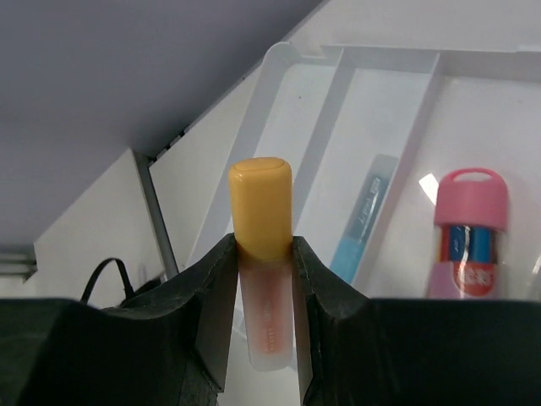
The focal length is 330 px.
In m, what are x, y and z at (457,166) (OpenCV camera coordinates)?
(0.136, -0.026, 0.249)

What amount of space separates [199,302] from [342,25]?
0.33m

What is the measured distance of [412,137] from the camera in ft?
0.85

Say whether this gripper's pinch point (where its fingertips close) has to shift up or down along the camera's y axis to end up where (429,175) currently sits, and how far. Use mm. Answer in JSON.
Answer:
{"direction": "up", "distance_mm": 39}

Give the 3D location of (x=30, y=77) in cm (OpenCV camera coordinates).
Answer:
(-25.2, -12.5, 33.3)

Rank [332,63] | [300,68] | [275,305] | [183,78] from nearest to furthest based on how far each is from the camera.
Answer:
[275,305] < [332,63] < [300,68] < [183,78]

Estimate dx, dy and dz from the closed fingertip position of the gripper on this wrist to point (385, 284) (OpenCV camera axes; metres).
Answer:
(0.090, 0.047, 0.111)

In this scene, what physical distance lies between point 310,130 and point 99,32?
230 mm

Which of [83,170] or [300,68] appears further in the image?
[83,170]

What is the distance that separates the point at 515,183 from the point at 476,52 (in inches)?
3.73

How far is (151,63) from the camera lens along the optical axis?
371 mm

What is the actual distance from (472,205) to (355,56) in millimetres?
168

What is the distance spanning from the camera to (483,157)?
0.24 m

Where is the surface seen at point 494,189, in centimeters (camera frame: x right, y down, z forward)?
(13.3, -0.7, 20.2)

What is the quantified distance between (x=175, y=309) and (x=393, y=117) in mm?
265

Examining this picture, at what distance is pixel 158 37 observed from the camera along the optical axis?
13.78 inches

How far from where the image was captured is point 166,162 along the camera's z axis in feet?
1.42

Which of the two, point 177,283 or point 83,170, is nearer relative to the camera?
point 177,283

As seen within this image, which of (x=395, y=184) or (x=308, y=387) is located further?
(x=395, y=184)

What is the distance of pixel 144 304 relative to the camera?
2.89 inches

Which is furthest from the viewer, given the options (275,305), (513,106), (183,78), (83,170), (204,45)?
(83,170)

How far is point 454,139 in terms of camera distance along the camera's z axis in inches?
9.97

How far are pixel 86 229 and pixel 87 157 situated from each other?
11.0cm

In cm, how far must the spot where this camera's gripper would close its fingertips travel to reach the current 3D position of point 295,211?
16.3

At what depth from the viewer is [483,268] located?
0.20m

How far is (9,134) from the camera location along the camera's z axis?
37.8cm

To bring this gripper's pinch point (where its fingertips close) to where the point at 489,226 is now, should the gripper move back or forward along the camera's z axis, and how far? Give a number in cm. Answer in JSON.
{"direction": "forward", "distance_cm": 4.9}
